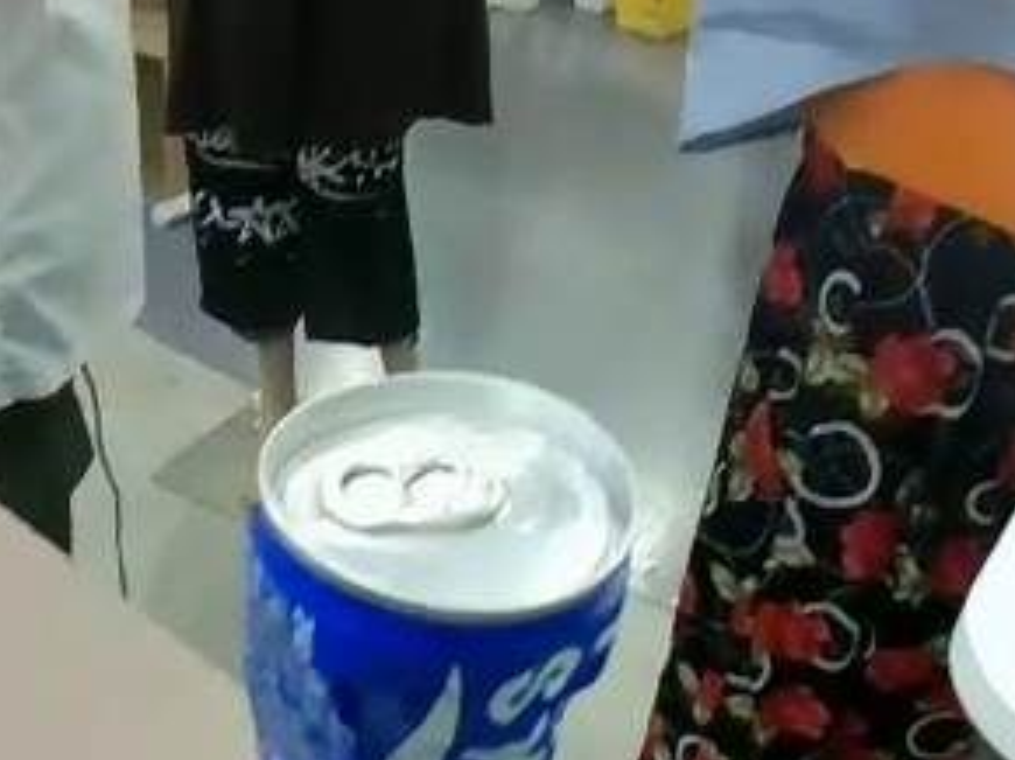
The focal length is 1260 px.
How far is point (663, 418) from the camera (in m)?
2.045
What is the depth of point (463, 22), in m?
1.428
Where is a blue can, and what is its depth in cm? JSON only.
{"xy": [439, 716], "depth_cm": 16.3}
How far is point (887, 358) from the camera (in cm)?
65.3
